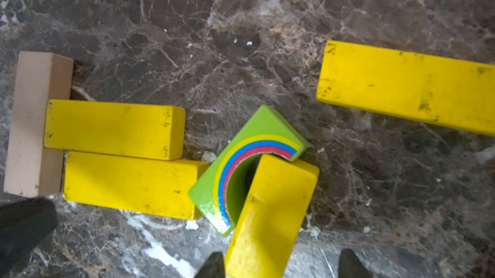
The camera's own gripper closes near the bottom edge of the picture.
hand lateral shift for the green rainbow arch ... 1.8 cm to the left
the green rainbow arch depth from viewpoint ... 12.1 cm
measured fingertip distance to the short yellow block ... 2.4 cm
